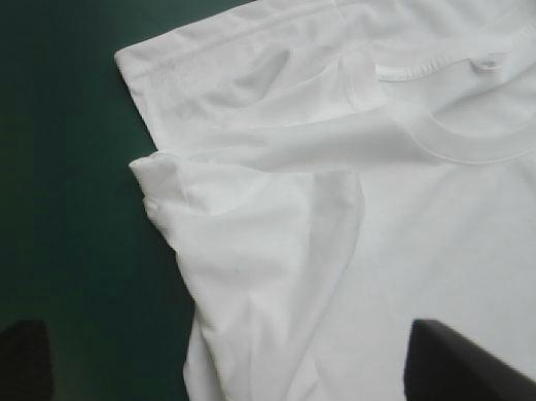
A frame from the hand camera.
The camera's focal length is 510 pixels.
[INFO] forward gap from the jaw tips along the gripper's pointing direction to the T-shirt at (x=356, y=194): 21 centimeters.
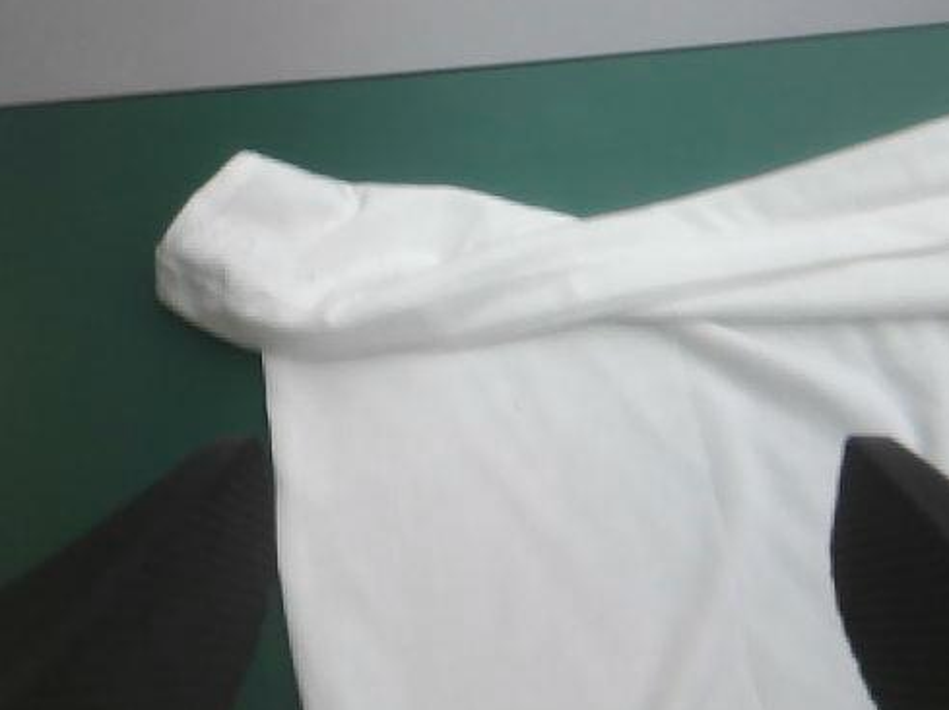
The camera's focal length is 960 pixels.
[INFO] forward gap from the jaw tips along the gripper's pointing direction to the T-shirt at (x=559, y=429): 22 centimeters.
